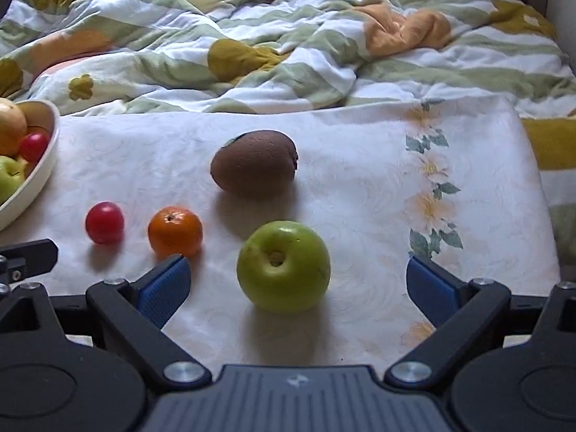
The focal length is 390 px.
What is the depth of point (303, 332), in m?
0.208
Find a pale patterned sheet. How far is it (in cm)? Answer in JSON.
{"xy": [387, 173], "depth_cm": 28.6}
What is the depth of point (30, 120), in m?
0.362
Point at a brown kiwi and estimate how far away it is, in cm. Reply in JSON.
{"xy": [258, 164], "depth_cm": 26.0}
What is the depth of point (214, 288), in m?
0.232
